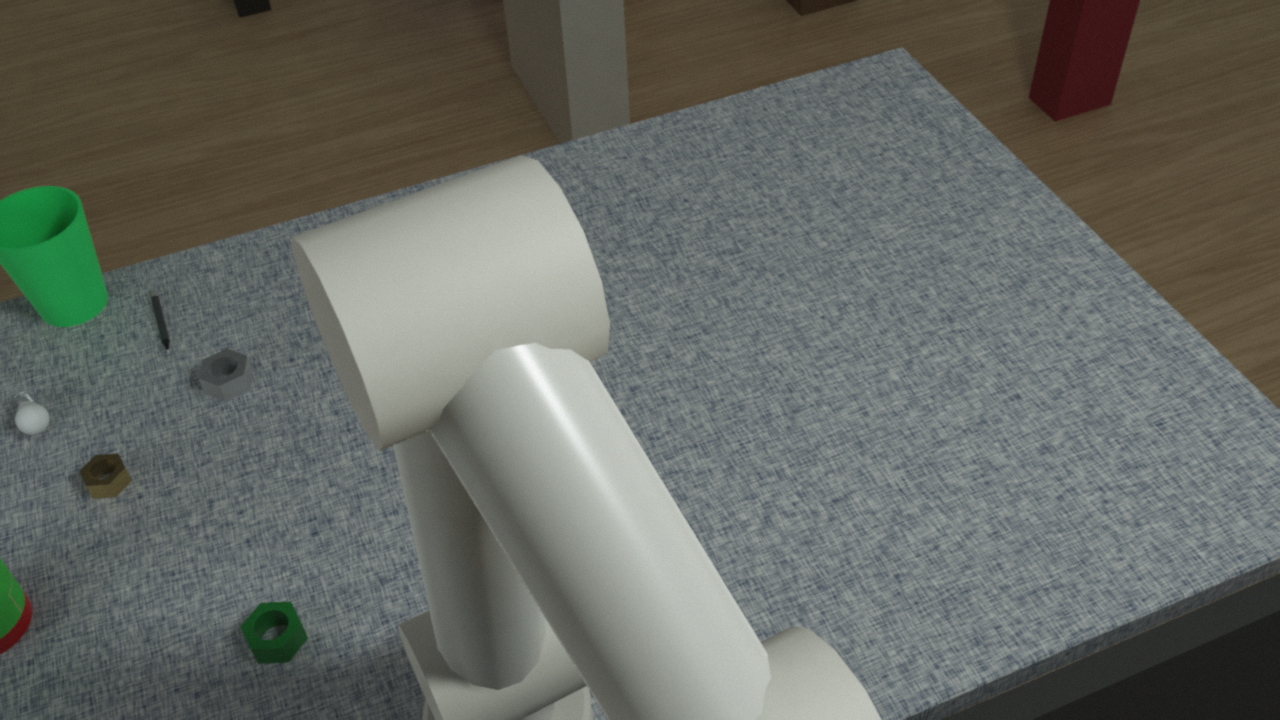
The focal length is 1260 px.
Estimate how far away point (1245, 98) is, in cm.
287.1
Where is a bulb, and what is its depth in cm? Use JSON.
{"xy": [30, 414], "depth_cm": 105.0}
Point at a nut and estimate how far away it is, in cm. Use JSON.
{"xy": [229, 382], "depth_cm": 107.4}
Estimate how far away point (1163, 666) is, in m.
0.719
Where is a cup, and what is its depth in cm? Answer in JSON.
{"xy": [56, 262], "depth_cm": 109.6}
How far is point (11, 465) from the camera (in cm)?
104.5
